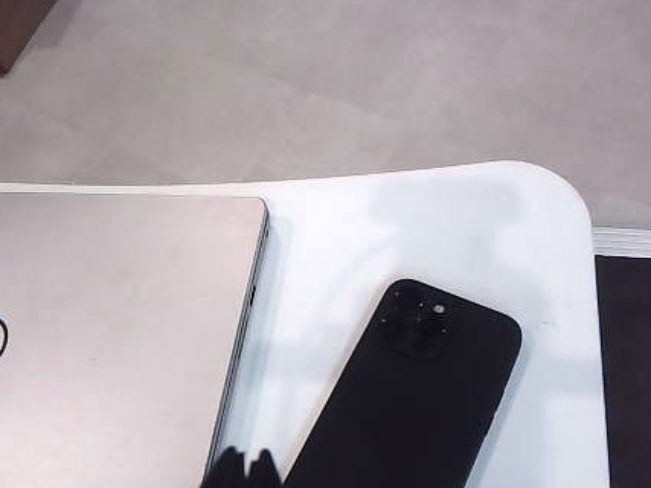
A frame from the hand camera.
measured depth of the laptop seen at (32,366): 40.8 cm
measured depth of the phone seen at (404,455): 35.5 cm
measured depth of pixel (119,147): 148.9 cm
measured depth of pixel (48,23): 177.3 cm
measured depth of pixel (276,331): 41.4 cm
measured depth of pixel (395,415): 36.6 cm
